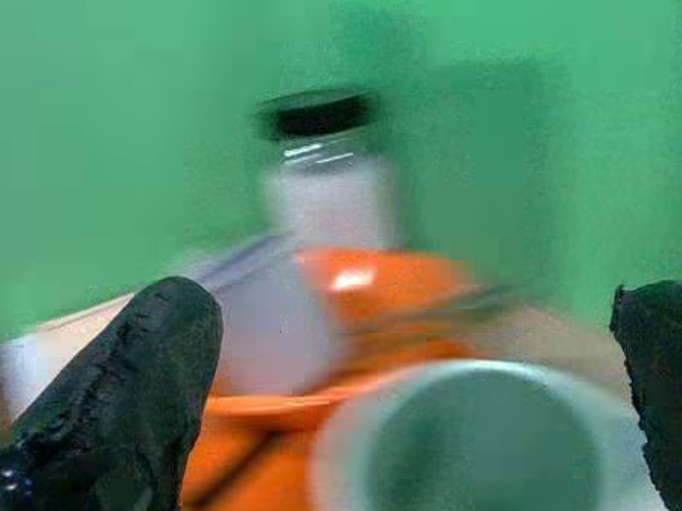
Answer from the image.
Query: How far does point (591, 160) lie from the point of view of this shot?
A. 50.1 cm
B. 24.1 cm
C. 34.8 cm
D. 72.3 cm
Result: C
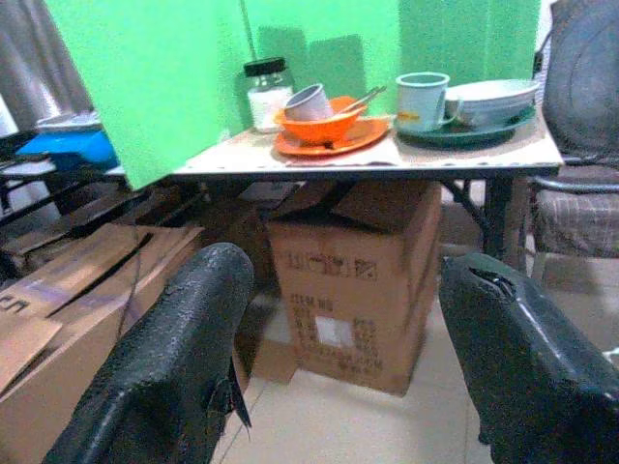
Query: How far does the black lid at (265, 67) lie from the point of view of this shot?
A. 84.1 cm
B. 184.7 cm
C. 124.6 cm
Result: A
